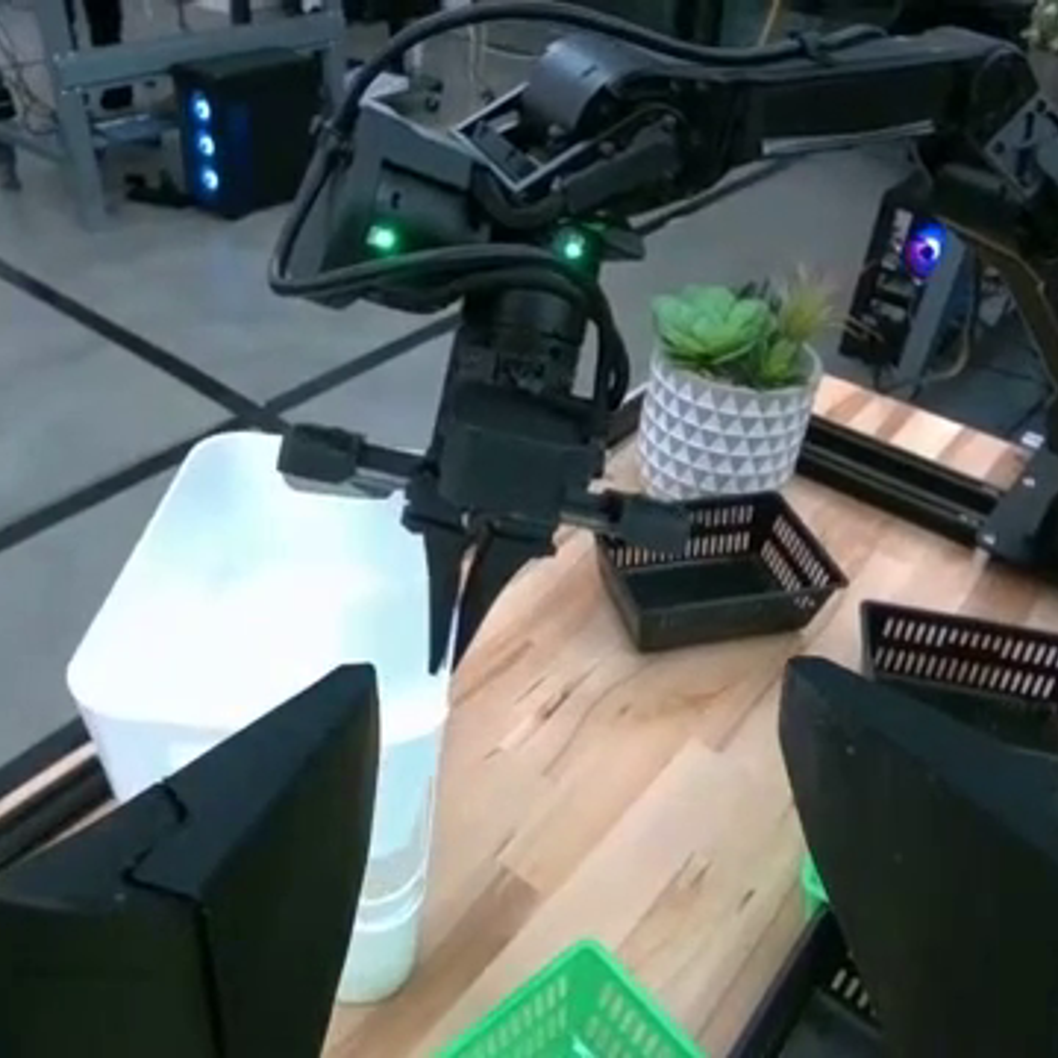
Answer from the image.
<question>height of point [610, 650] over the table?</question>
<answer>0.0 centimetres</answer>
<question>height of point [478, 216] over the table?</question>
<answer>33.1 centimetres</answer>
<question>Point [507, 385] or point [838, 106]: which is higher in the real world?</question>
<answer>point [838, 106]</answer>
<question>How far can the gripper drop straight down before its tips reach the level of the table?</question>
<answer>39.0 centimetres</answer>
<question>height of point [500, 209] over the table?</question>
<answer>33.6 centimetres</answer>
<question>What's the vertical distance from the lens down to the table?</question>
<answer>47.4 centimetres</answer>
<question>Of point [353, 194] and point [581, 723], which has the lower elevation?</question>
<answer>point [581, 723]</answer>
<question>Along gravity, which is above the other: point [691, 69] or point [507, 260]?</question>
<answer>point [691, 69]</answer>
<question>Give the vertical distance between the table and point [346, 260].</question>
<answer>32.2 centimetres</answer>
